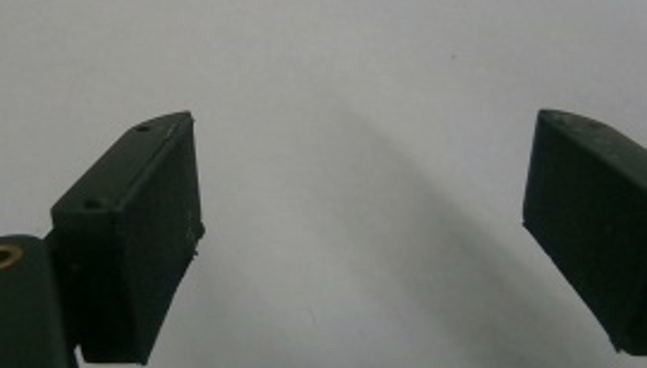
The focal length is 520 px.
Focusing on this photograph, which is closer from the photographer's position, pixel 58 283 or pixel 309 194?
pixel 58 283

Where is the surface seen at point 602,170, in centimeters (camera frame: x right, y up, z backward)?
(4.4, 0.2, -8.1)

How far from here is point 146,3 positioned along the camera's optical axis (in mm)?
196

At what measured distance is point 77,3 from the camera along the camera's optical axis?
0.205 metres

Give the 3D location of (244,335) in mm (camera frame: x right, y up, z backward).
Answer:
(-21, -41, -143)

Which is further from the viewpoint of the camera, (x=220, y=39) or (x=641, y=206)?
(x=220, y=39)

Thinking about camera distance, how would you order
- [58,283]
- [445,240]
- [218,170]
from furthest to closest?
[218,170]
[445,240]
[58,283]

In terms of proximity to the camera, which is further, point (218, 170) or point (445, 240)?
point (218, 170)

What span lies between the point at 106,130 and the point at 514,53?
0.136 meters

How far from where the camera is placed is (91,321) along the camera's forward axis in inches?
2.96

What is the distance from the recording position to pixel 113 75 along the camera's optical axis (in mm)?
186

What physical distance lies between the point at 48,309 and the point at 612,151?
0.275 ft

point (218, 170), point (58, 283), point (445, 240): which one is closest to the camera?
point (58, 283)

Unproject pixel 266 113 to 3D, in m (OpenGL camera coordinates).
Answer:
(-0.018, 0.023, -0.168)

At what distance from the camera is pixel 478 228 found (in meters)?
0.141

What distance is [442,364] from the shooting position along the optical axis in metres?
0.130

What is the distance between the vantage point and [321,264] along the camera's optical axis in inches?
5.76

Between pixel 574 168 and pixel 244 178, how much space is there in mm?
98

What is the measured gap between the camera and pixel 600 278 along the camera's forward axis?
0.084 m

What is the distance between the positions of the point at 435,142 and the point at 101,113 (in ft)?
0.377

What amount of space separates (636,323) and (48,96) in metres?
0.192

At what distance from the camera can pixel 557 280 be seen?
0.132 m
